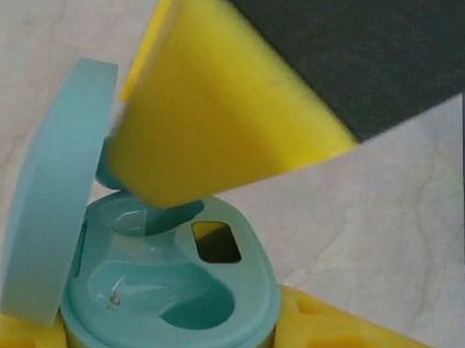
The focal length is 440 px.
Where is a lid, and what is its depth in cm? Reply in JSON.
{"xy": [57, 170], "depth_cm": 6.1}
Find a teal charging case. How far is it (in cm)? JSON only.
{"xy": [166, 294], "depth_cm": 8.0}
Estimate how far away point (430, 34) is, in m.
0.063
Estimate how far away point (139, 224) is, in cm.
9.7
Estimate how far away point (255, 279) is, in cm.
7.8
